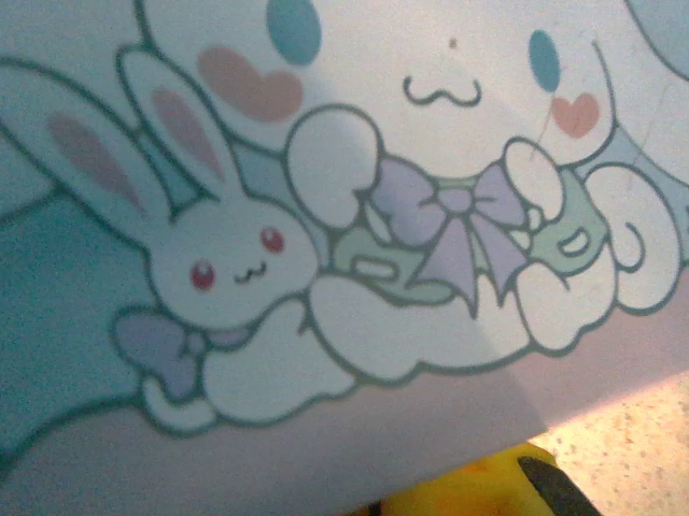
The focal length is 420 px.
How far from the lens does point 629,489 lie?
16.1cm

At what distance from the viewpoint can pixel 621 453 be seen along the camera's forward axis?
0.161m

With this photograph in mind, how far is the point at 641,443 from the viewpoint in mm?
167

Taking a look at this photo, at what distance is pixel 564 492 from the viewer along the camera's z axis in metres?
0.054

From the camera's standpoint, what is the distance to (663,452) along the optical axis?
0.172m

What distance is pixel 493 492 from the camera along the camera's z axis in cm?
5.6

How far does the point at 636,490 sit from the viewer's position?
16.2 centimetres

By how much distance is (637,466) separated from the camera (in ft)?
0.539
